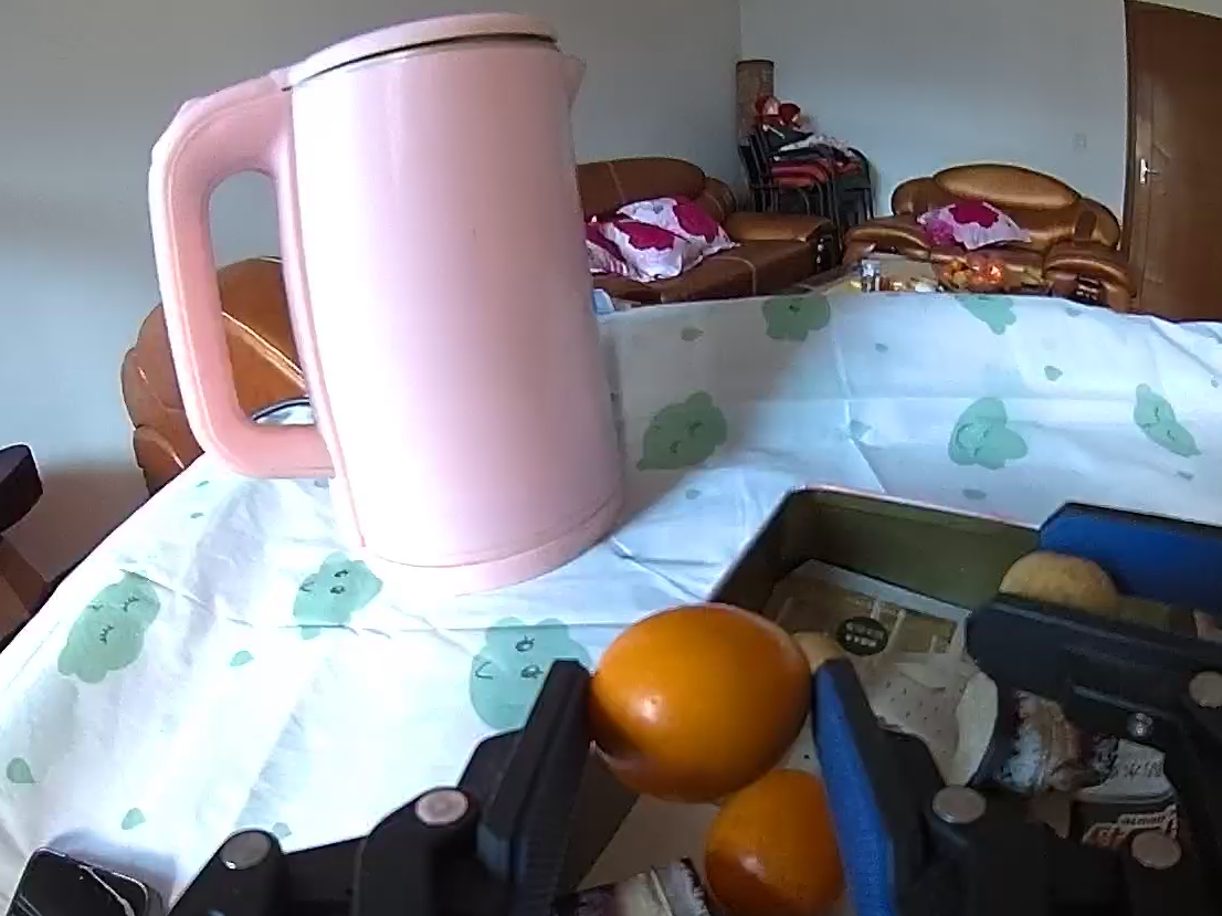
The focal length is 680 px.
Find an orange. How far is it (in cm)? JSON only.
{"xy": [698, 691], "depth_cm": 10.5}
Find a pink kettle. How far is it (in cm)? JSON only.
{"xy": [417, 153], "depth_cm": 19.7}
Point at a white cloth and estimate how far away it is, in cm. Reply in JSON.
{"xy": [196, 686], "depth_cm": 21.8}
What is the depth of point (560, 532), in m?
0.287
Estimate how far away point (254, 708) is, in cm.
21.1
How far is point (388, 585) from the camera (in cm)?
28.1
